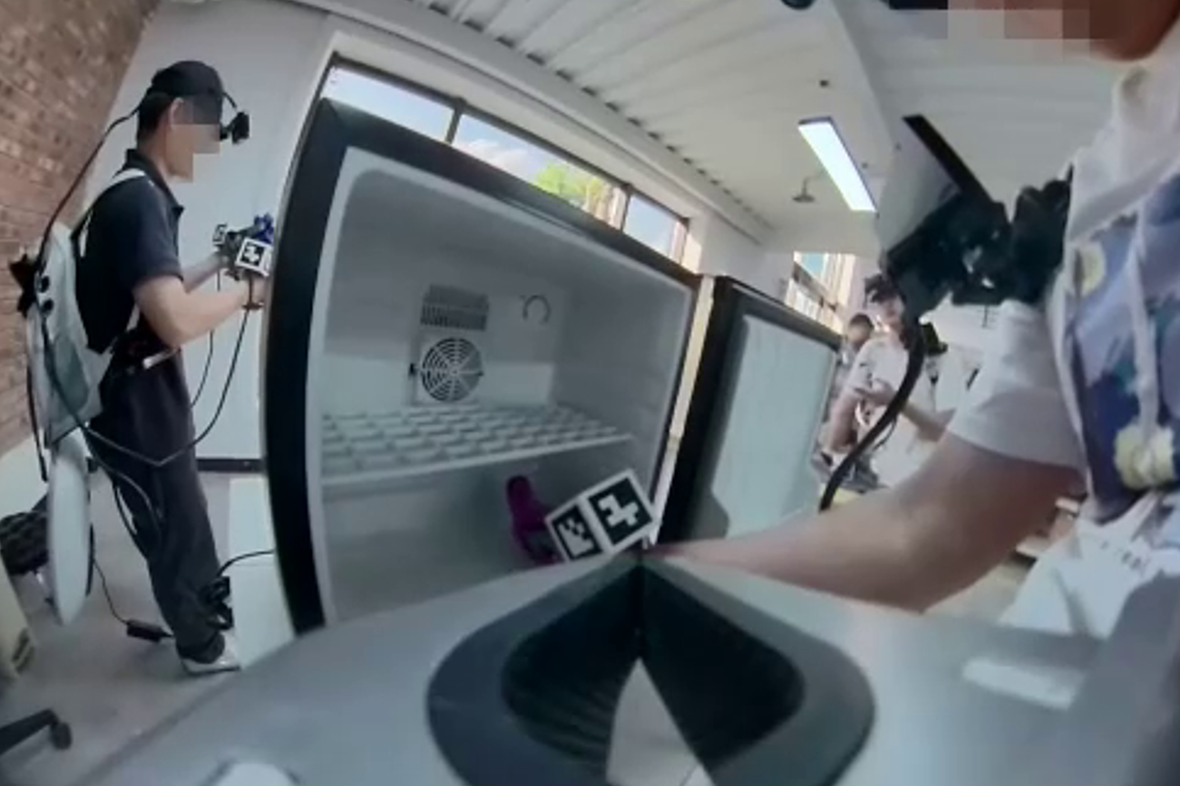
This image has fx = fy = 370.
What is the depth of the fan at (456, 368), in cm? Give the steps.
Real span ~ 7.8 cm
Endpoints: (416, 368), (482, 368)
Span in pixels = 482 - 416 = 66 px
Distance from the camera = focal length * real span / span in pixels = 370 * 7.8 / 66 = 43.7 cm
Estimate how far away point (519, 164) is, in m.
2.497
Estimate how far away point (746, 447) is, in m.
0.470
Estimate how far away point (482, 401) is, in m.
0.446
